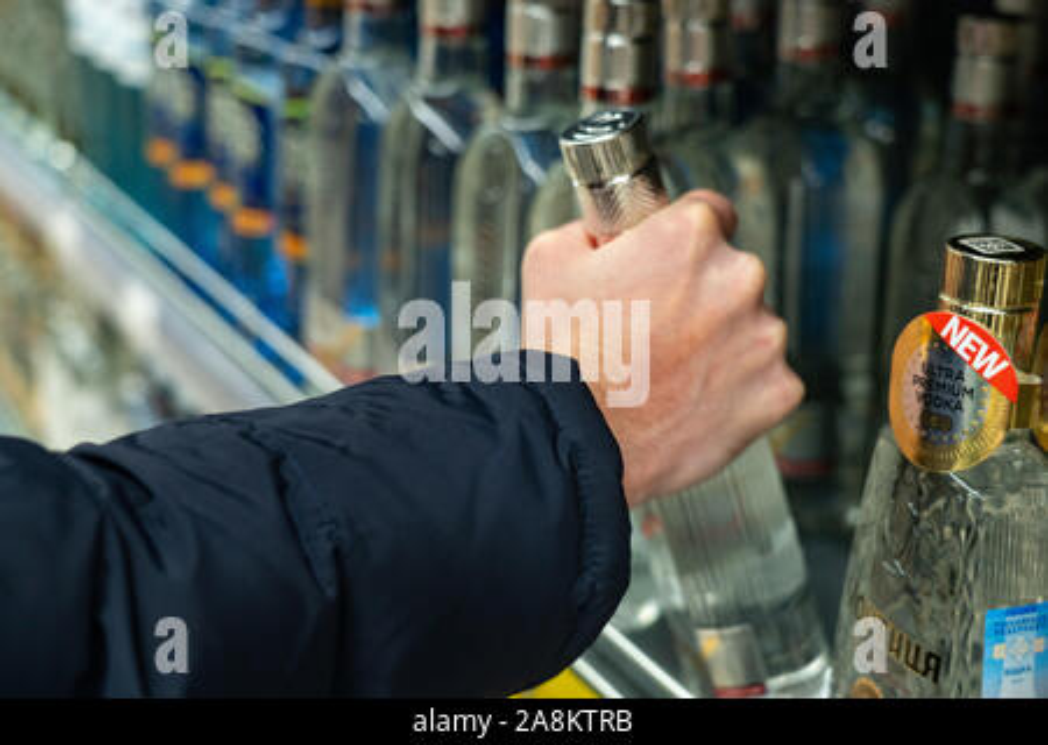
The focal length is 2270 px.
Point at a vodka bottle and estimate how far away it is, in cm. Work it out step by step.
Position in the image: (716, 515)
Endpoints: (595, 115), (776, 692)
Apparent span = √((776 - 595)² + (692 - 115)²) = 605 px
Real span ≈ 28.8 cm
Depth = focal length × real span / apparent span = 2270 × 28.8 / 605 = 108.1 cm
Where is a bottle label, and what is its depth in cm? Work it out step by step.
Position in the image: (951, 392)
Endpoints: (949, 313), (951, 469)
Apparent span = √((951 - 949)² + (469 - 313)²) = 156 px
Real span ≈ 6.2 cm
Depth = focal length × real span / apparent span = 2270 × 6.2 / 156 = 90.2 cm
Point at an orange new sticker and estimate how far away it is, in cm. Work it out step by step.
Position in the image: (976, 350)
Endpoints: (930, 313), (1016, 389)
Apparent span = √((1016 - 930)² + (389 - 313)²) = 115 px
Real span ≈ 4.5 cm
Depth = focal length × real span / apparent span = 2270 × 4.5 / 115 = 88.8 cm
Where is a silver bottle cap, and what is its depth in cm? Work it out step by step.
Position in the image: (613, 171)
Endpoints: (602, 112), (622, 231)
Apparent span = √((622 - 602)² + (231 - 112)²) = 121 px
Real span ≈ 5.3 cm
Depth = focal length × real span / apparent span = 2270 × 5.3 / 121 = 99.4 cm
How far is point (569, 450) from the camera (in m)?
0.940
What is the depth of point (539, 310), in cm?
103.6
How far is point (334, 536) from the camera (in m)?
0.901
